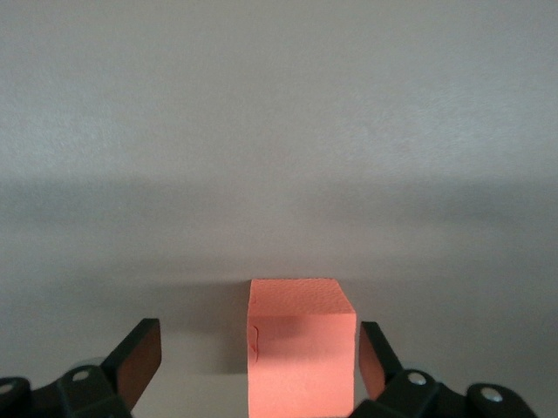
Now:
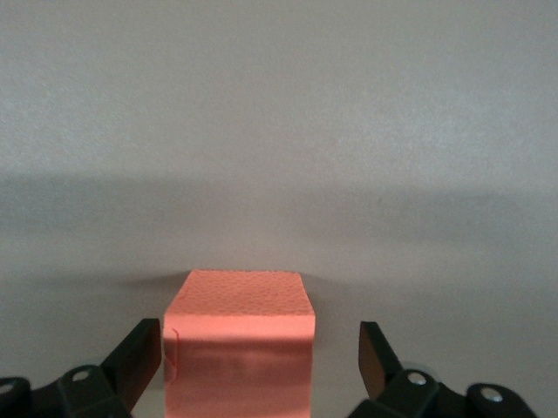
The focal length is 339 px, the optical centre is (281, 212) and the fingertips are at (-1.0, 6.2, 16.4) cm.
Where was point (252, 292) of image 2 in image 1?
[304, 296]
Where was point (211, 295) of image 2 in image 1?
[274, 299]
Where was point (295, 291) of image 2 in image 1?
[336, 294]
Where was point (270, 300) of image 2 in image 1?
[320, 302]
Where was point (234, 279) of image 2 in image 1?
[286, 286]
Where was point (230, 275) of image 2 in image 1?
[283, 283]
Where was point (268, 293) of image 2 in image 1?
[317, 297]
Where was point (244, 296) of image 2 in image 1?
[299, 300]
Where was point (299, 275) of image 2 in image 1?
[336, 281]
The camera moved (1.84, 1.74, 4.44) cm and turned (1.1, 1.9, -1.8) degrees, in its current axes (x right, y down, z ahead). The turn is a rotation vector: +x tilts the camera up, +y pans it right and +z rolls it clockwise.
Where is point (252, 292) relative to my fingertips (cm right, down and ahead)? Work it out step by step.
In image 1: (304, 296)
Lens distortion: small
Corrected for the turn = (304, 296) rotated by (-1.1, -1.9, 1.8) degrees = (290, 303)
Parallax in x = 290 − 252 = 38 px
Pixels from centre = 290 − 281 = 9 px
Depth = (focal length × move right − pixels from centre × move ahead) ÷ parallax = (339 × 1.84 − 9 × 4.44) ÷ 38 = (623.76 − 39.96) ÷ 38 = 583.8 ÷ 38 = 15.4 cm
Right of the camera = (x − centre x) × depth ÷ focal length = (252 − 281) × 15.4 ÷ 339 = -1.3 cm
Down from the camera = (y − centre y) × depth ÷ focal length = (292 − 212) × 15.4 ÷ 339 = 3.6 cm
From the fingertips = (right, down, depth) − fingertips = (-1.3, 3.6, 15.4) − (-1.0, 6.2, 16.4) = (-0.3, -2.6, -1.0) cm
Between the fingers? no
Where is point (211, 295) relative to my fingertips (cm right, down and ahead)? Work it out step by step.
In image 1: (274, 299)
Lens distortion: small
Corrected for the turn = (274, 299) rotated by (-1.1, -1.9, 1.8) degrees = (260, 306)
Parallax in x = 260 − 211 = 49 px
Pixels from centre = 260 − 281 = -21 px
Depth = (focal length × move right − pixels from centre × move ahead) ÷ parallax = (339 × 1.84 − (-21) × 4.44) ÷ 49 = (623.76 − (-93.24)) ÷ 49 = 717 ÷ 49 = 14.6 cm
Right of the camera = (x − centre x) × depth ÷ focal length = (211 − 281) × 14.6 ÷ 339 = -3.0 cm
Down from the camera = (y − centre y) × depth ÷ focal length = (295 − 212) × 14.6 ÷ 339 = 3.6 cm
From the fingertips = (right, down, depth) − fingertips = (-3.0, 3.6, 14.6) − (-1.0, 6.2, 16.4) = (-2.0, -2.6, -1.8) cm
Between the fingers? no
